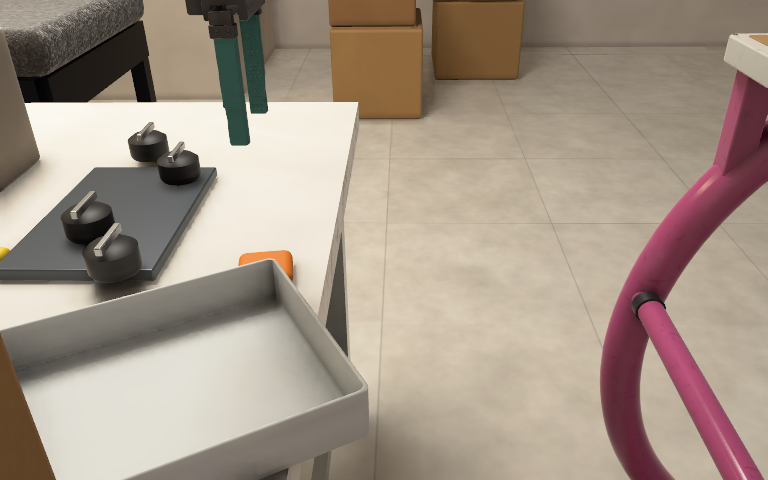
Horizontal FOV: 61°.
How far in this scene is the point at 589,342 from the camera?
1.796 m

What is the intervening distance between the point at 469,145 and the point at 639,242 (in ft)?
3.367

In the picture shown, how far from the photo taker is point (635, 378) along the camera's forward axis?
79.4 cm

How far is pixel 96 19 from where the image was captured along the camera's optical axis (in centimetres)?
221.9

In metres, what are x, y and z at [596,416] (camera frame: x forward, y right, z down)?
(1.557, 0.504, 0.418)

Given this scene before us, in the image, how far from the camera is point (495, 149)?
3.002 meters

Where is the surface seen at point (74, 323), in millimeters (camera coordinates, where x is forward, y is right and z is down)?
(593, -279, 75)

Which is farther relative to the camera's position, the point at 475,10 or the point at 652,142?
the point at 475,10

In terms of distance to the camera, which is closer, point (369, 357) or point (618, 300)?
point (618, 300)

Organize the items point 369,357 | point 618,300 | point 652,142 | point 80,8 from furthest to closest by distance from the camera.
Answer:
point 652,142 → point 80,8 → point 369,357 → point 618,300

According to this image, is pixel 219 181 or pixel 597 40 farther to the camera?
pixel 597 40

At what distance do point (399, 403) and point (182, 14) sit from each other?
8.792 feet

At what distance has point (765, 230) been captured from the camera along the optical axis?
2.322 metres

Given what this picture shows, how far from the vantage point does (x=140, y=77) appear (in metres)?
2.728

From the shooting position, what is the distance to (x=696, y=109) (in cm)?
344.6

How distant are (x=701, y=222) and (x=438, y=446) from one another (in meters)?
0.957

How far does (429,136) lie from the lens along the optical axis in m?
3.154

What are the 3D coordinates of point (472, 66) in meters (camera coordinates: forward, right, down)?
(3.907, 0.526, -1.032)

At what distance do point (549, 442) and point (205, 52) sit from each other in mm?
2873

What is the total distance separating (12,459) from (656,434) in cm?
149.3

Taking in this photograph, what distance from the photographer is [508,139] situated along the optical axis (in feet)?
10.196

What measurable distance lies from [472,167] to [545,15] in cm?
221.3

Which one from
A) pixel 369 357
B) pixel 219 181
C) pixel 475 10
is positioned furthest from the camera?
pixel 475 10
